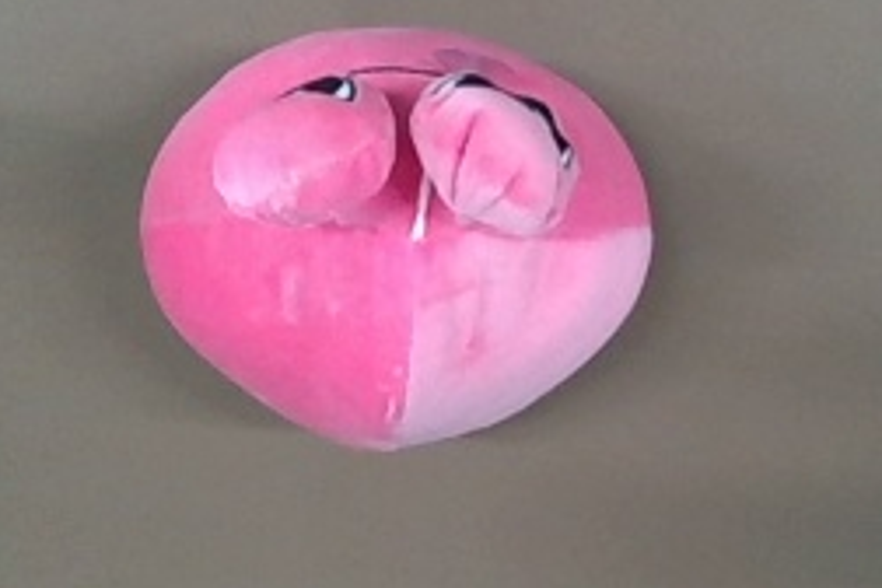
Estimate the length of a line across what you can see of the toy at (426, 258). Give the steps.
Actual size ≈ 16.4 cm
Endpoints: (236, 68), (556, 388)
Size in pixels = √((556 - 236)² + (388 - 68)²) = 453 px
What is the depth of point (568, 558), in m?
0.602
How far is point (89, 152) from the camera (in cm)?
56.6
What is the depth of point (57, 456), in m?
0.592
